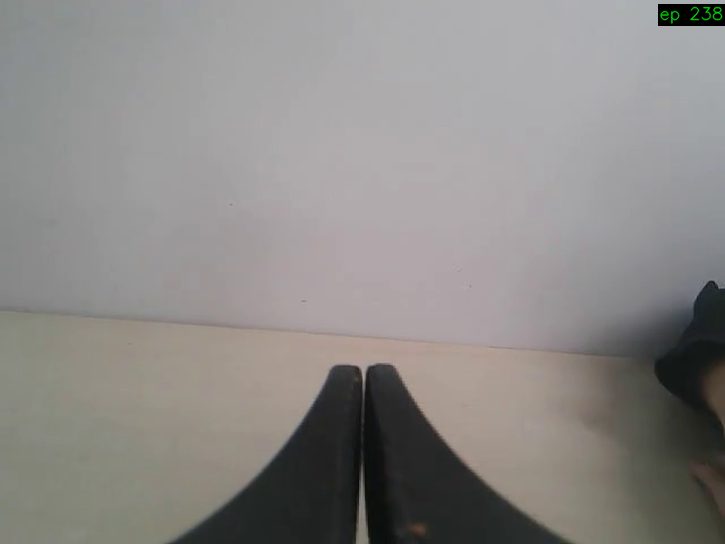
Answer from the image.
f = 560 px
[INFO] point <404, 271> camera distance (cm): 69.9
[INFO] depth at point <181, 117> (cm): 66.2
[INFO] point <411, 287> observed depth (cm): 70.5
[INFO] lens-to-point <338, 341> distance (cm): 71.6
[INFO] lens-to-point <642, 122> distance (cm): 61.6
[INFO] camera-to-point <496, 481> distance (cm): 47.8
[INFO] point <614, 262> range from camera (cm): 67.0
